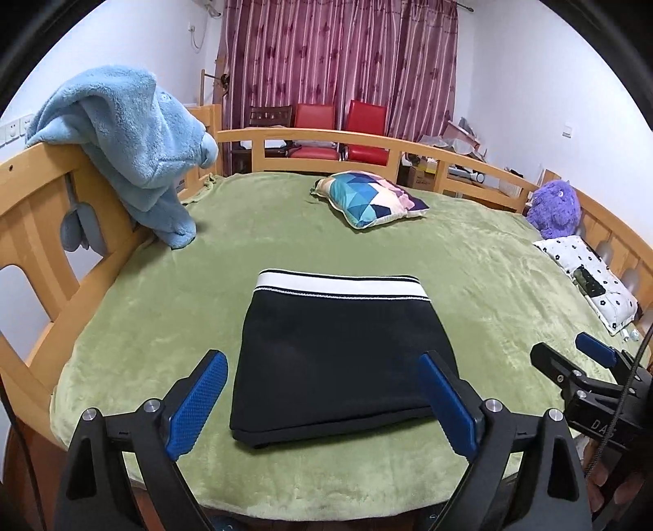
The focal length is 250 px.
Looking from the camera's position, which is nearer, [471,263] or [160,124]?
[160,124]

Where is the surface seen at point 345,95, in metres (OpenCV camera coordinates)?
(0.218, -1.775, 1.883)

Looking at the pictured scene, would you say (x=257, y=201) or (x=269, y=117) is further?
(x=269, y=117)

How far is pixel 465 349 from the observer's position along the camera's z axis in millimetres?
423

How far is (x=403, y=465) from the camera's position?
255mm

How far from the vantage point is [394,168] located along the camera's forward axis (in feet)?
3.68

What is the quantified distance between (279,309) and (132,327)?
0.31 meters

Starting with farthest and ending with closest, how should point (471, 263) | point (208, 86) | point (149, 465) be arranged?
point (208, 86) > point (471, 263) > point (149, 465)

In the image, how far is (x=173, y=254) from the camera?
0.59 metres

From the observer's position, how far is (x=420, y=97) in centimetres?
189.4

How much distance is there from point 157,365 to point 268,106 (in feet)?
8.08

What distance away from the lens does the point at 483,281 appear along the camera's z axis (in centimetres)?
61.6

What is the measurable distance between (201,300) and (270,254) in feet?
0.72

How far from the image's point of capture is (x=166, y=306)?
1.464ft

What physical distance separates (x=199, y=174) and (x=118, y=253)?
64.1cm

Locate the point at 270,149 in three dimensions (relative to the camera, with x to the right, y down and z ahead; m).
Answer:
(-0.401, -1.035, 1.725)

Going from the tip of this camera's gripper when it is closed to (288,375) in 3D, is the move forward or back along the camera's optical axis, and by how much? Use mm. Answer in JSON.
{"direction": "forward", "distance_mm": 186}

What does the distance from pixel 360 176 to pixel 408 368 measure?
773mm

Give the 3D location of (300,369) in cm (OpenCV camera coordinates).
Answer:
(-2.8, 11.7, 32.5)

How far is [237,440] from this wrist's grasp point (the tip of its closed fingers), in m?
0.22

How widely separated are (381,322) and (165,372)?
0.36 meters

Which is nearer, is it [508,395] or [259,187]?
[508,395]

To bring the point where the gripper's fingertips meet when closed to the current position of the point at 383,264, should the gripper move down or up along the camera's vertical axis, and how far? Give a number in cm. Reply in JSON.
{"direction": "up", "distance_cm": 8.1}

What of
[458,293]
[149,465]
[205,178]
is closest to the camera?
[149,465]

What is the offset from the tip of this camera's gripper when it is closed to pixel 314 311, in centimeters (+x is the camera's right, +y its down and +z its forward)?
(-1.2, 1.0, 27.0)

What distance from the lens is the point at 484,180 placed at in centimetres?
191.8

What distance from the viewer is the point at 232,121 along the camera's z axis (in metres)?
2.03
